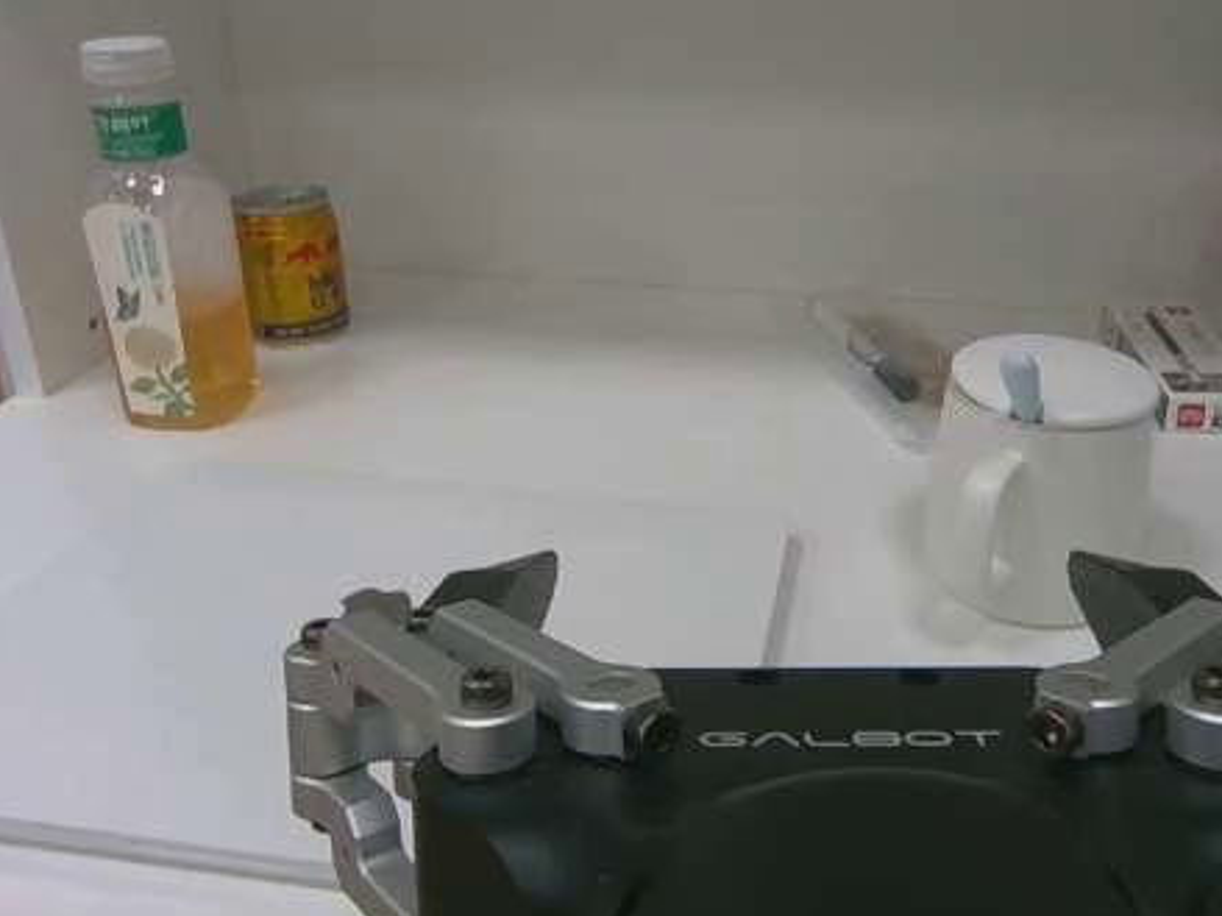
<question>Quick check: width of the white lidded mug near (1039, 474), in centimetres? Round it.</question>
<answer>9cm</answer>
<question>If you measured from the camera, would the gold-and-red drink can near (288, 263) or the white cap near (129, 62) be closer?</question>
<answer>The white cap</answer>
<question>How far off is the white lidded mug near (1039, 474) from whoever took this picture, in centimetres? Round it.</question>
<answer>42cm</answer>
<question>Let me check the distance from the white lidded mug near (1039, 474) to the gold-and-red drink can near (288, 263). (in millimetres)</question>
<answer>483mm</answer>
